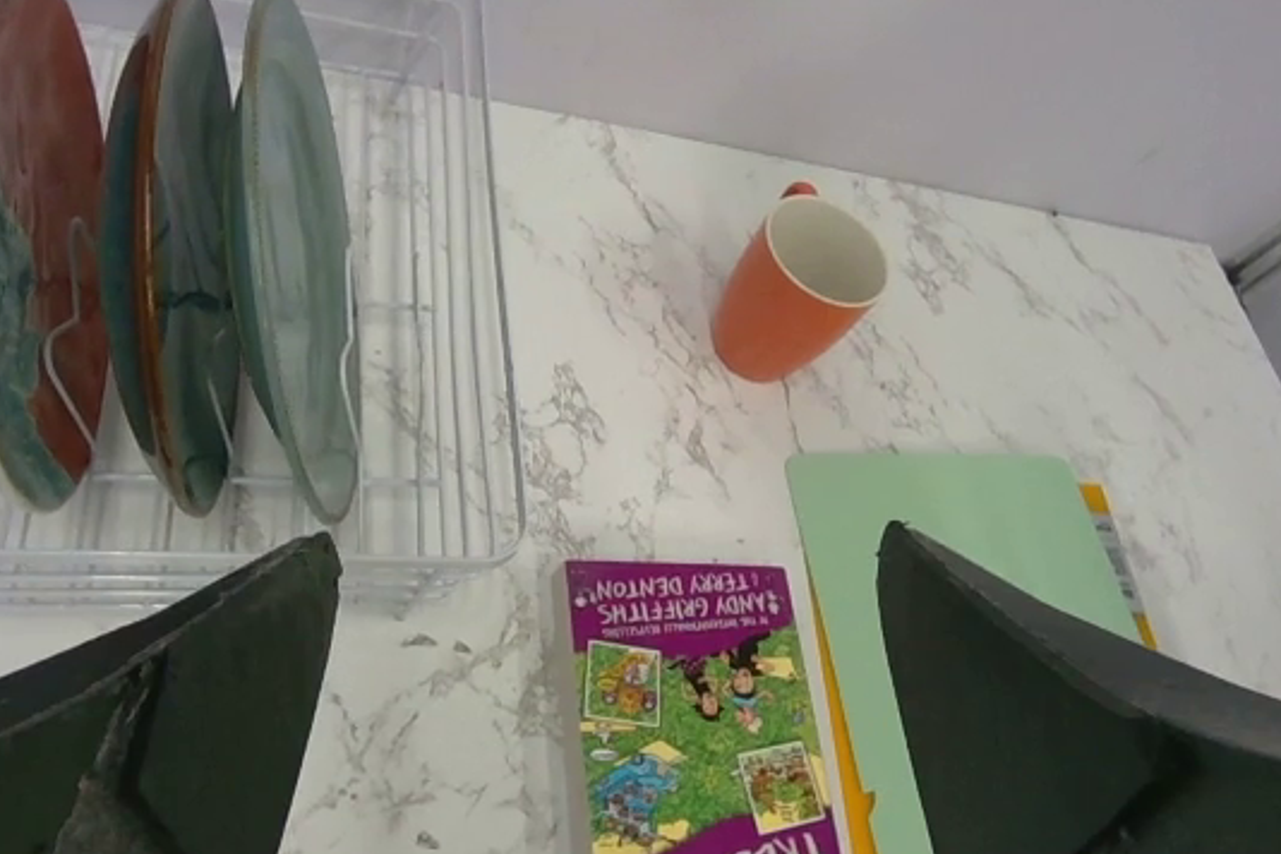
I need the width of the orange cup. about 7.4 cm
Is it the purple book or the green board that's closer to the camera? the purple book
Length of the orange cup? about 12.0 cm
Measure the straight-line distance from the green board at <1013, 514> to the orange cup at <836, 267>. about 20.2 cm
